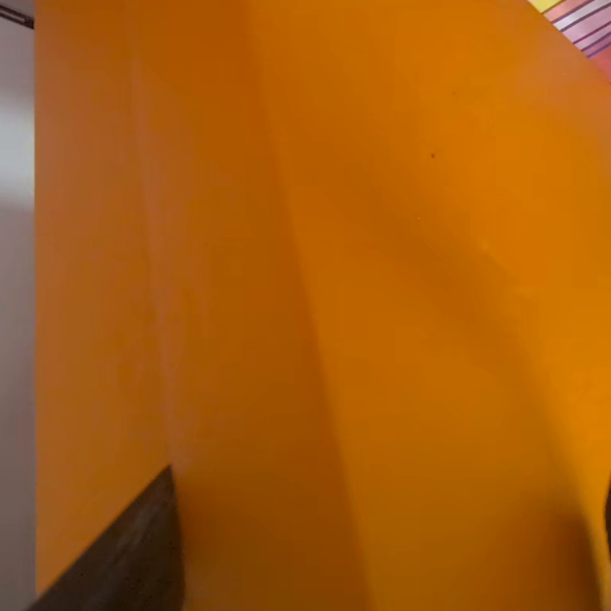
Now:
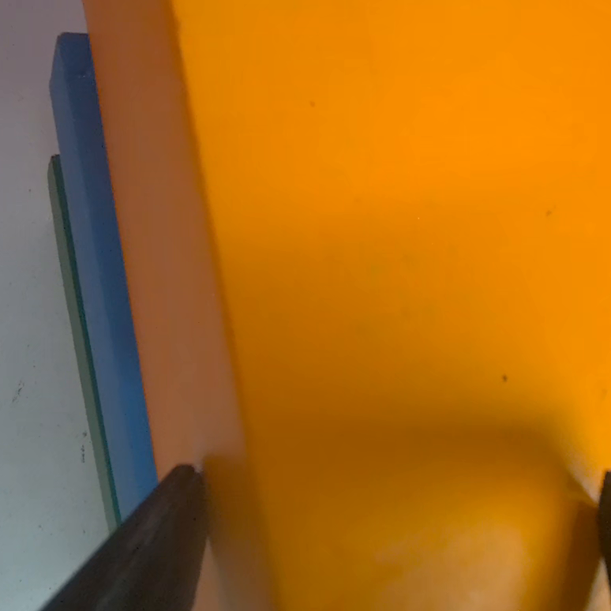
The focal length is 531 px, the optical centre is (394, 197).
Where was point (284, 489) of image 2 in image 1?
moved
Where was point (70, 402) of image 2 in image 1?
out of view
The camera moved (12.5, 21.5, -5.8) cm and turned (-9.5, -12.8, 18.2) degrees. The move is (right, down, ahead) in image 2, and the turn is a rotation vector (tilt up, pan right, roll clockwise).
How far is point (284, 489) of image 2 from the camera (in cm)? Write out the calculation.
Same point in image 1: it moved, so can't triangulate
Estimated depth ~ 7.3 cm
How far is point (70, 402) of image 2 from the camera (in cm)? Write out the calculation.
Same point in image 1: out of view, so can't triangulate
Estimated depth ~ 34.5 cm
